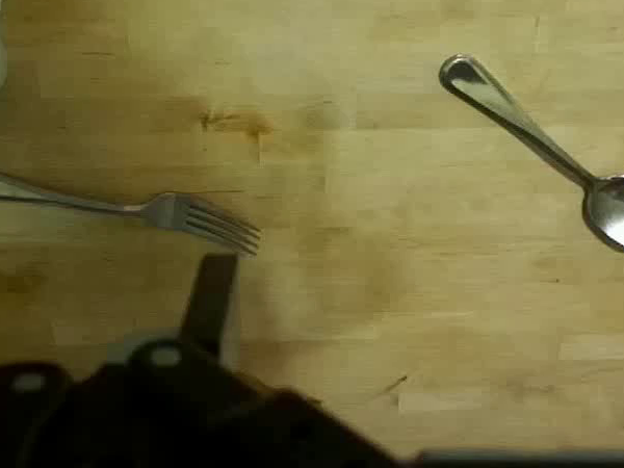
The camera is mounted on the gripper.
### Find the difference in distance from the camera, the spot at <617, 322> versus the spot at <19, 385>. Report lengths in inches. Roughly is fine. Reply in plain English.
By about 18 in.

### At what distance from the camera does the spot at <513, 264> appear in inches? Roughly is fine. Reply in plain English.
21 in from the camera.

### From where this photo was taken, how far away is the spot at <585, 423> in inches? Roughly is fine. Reply in plain English.
Roughly 24 in.

### What's the range from the camera to the spot at <254, 263> in inches? Roughly is fine. Reply in plain English.
It's about 21 in away.

### Say how far the spot at <585, 423> is from the spot at <617, 322>. Report lengths in inches. Roughly is fine. Reply in plain English.
Around 4 in.

### Is the spot at <79, 438> at less than 2 in from the camera? Reply YES or NO.
NO.

